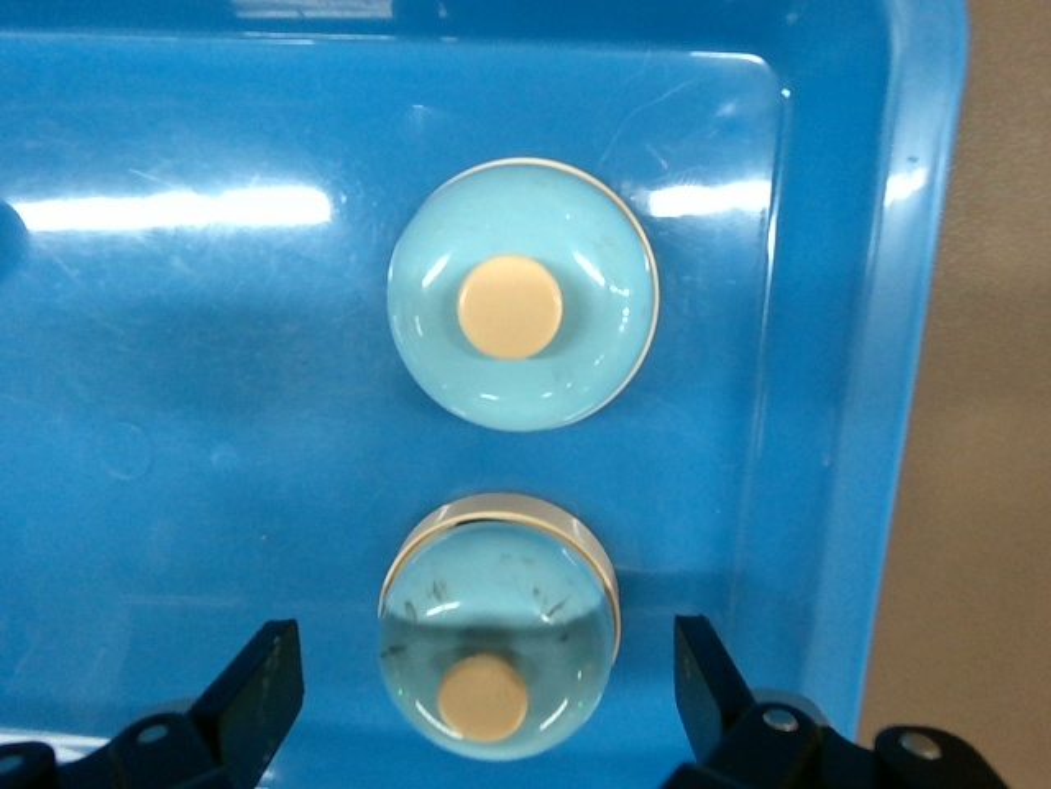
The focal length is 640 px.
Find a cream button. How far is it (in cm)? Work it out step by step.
Position in the image: (509, 308)
Opposite edges: (458, 307), (562, 307)
Size in pixels = 562 - 458 = 104 px
True size ~ 1.9 cm
Depth = focal length * true size / size in pixels = 640 * 1.9 / 104 = 11.7 cm
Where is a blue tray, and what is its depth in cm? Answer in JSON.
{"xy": [224, 451], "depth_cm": 17.5}
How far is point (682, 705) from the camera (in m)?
0.142
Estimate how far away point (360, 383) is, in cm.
16.9
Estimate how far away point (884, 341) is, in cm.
13.0
